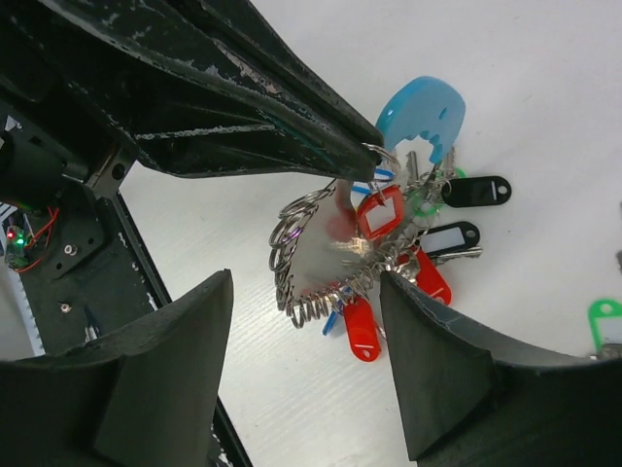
If every pixel's y were replaced by height minus y, which side would the green tag at pixel (605,311) land on, right or left?
Right

After rotating the image 180 degrees, does the green tag at pixel (605,311) appear to the left of the red tag at pixel (357,311)?
Yes

